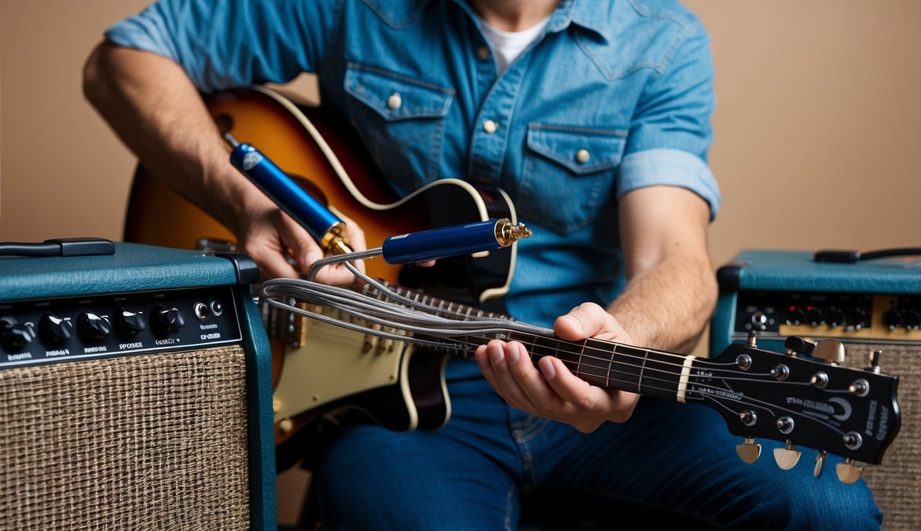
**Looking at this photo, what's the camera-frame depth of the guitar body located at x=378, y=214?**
1514 mm

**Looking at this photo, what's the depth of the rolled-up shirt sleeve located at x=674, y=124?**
1551 mm

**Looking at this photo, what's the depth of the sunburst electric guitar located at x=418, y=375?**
1437 mm

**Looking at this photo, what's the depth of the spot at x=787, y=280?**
1429 mm

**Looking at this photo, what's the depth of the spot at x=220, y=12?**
1690 mm

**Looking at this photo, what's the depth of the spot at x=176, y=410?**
1138 mm

